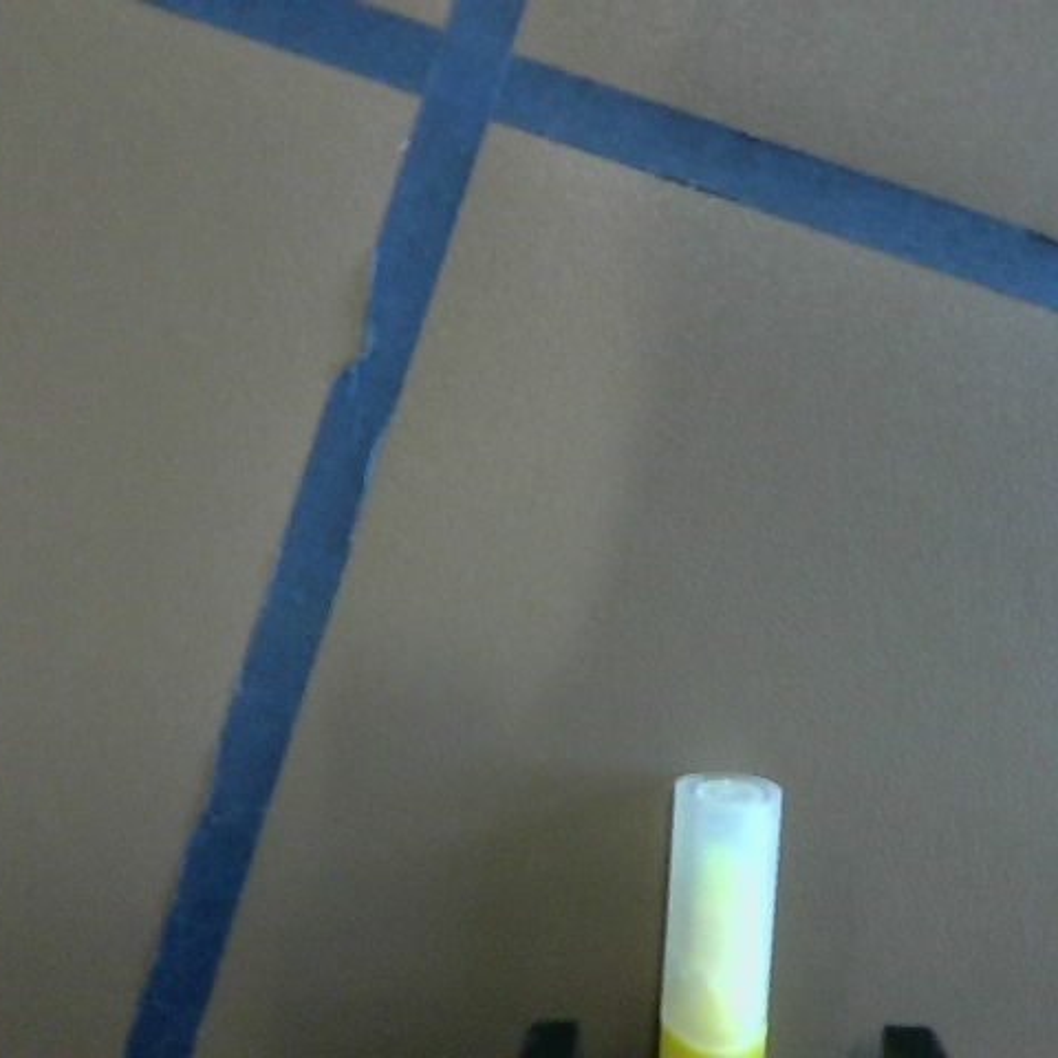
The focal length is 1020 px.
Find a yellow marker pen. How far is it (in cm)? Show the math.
Pixel: (728, 814)
Opposite edges: (669, 913), (772, 920)
Span in the image = sqrt((772 - 669)^2 + (920 - 913)^2) = 103 px
True span: about 1.5 cm
Depth = focal length * true span / span in the image = 1020 * 1.5 / 103 = 14.9 cm
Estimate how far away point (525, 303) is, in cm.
15.2
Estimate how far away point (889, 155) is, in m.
0.152
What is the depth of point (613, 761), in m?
0.156
